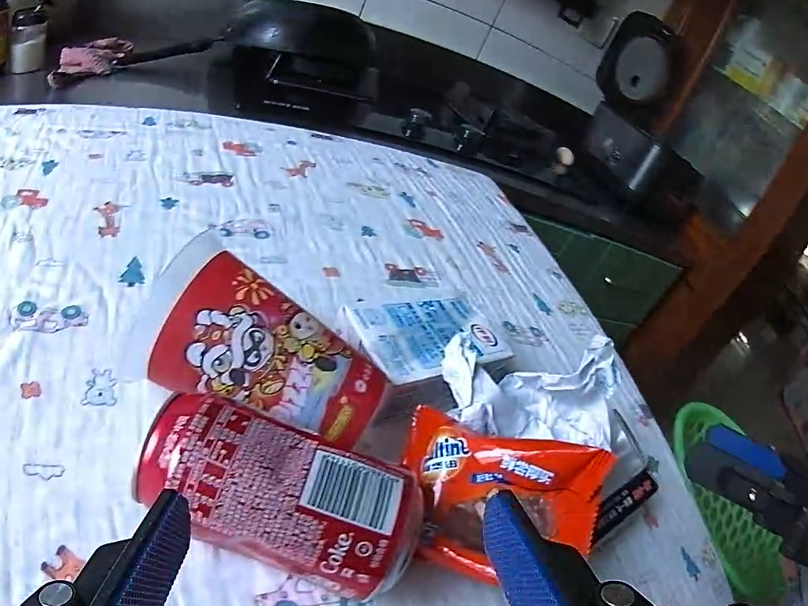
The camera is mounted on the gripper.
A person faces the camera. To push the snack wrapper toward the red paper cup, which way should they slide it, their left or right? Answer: Right
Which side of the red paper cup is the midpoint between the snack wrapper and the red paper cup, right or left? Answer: Right
